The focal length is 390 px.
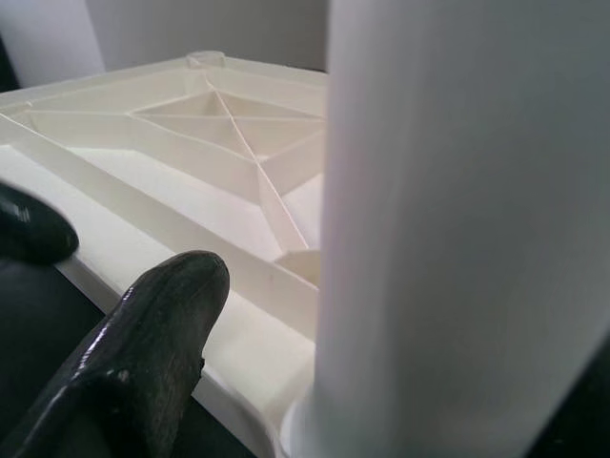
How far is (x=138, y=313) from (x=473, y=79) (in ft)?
0.240

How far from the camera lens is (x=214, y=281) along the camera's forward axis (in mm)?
90

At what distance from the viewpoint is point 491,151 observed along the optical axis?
2.76 inches

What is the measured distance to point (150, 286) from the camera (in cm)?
7.2

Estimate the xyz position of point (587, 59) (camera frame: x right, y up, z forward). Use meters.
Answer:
(0.045, 0.026, 0.061)

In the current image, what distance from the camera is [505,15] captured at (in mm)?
69

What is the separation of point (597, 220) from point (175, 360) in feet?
0.271

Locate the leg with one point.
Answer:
(457, 230)

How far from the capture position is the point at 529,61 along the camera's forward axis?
0.065 metres

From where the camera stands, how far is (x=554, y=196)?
0.224 feet

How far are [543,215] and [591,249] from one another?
17 mm

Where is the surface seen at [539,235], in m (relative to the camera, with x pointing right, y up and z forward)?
(0.044, -0.003, 0.072)

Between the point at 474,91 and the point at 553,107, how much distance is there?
0.013 meters

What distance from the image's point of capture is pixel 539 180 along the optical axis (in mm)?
67

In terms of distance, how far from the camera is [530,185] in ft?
0.223
